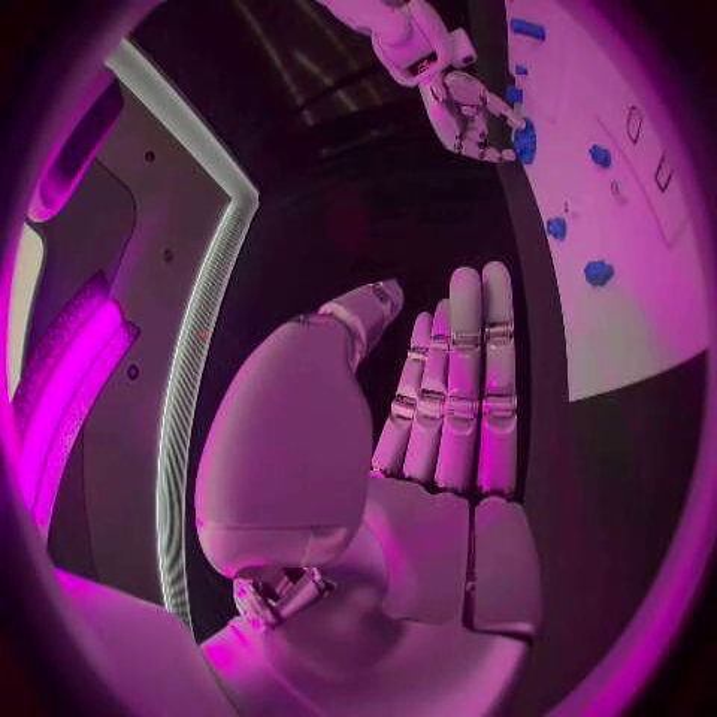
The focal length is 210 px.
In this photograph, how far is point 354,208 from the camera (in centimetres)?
95.5

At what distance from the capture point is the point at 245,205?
157.5cm

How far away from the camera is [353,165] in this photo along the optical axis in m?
1.081

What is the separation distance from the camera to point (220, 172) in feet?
4.450

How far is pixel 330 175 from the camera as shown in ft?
3.768

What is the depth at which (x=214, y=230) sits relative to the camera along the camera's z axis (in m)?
1.419
